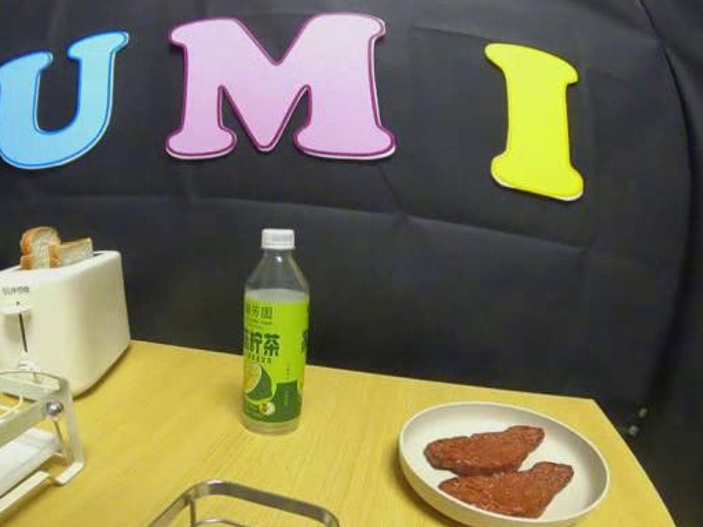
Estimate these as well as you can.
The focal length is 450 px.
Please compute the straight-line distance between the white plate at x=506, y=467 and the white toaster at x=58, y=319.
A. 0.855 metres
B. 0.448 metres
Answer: B. 0.448 metres
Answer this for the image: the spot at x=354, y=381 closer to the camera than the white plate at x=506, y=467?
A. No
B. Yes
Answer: A. No
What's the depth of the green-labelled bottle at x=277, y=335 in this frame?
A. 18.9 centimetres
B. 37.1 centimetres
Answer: B. 37.1 centimetres
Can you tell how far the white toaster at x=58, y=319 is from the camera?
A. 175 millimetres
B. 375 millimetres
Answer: B. 375 millimetres
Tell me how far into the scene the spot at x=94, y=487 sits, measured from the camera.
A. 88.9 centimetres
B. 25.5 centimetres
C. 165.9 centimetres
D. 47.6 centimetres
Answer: B. 25.5 centimetres
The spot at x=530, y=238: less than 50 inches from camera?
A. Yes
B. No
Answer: A. Yes
